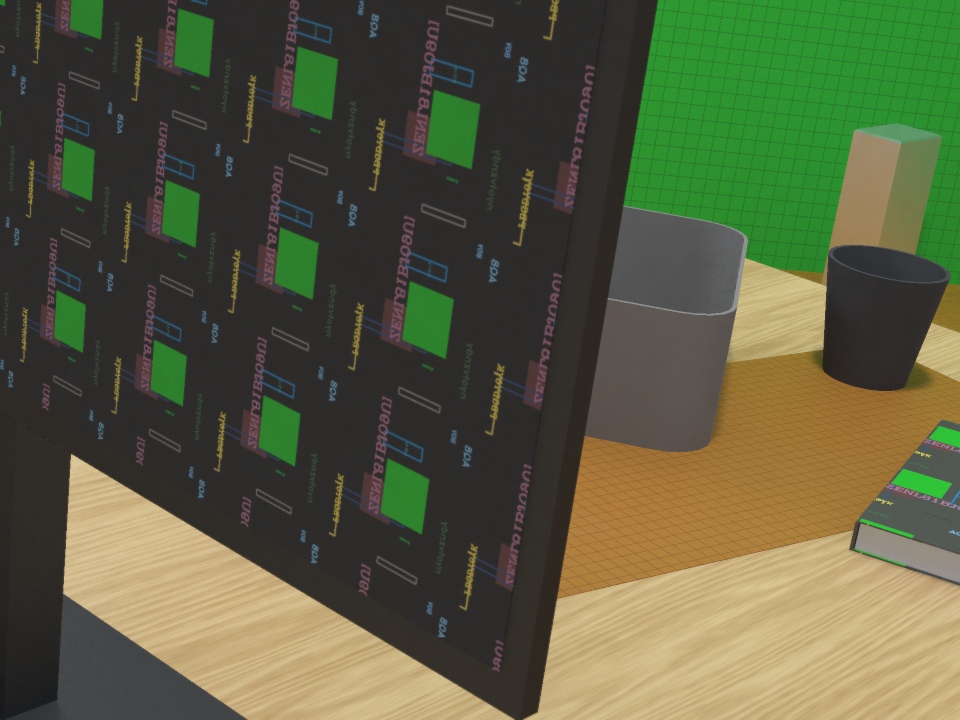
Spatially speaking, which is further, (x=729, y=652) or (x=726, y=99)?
(x=726, y=99)

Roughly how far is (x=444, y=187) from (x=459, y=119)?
19mm

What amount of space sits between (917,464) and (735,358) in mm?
224

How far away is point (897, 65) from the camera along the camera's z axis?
3588 millimetres

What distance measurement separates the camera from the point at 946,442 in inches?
42.16

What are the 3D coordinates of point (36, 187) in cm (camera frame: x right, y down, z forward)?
(-14.9, -5.8, 57.1)

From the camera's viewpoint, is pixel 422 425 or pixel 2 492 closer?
pixel 422 425

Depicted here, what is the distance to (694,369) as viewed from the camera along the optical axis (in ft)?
3.367

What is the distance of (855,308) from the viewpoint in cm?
118.1

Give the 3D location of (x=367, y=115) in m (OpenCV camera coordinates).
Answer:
(-0.031, -0.066, 0.461)

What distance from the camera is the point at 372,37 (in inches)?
17.92

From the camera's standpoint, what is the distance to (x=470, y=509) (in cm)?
46.1

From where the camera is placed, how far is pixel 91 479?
2.953 feet

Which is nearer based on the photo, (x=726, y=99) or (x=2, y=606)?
(x=2, y=606)

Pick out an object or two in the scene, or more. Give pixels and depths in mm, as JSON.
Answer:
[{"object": "cup", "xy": [878, 314], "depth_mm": 1175}]

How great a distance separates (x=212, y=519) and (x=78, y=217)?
11.0 centimetres

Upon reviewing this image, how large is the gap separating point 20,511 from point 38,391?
0.068 metres

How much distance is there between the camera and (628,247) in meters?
1.242
